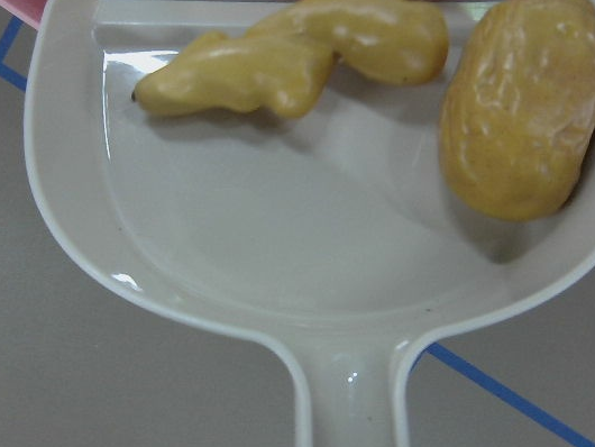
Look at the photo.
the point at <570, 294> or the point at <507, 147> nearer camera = the point at <507, 147>
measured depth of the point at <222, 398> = 41.9 cm
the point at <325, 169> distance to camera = 21.3 cm
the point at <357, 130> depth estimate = 21.7 cm
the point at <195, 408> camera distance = 42.3 cm
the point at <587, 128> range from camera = 17.2 cm
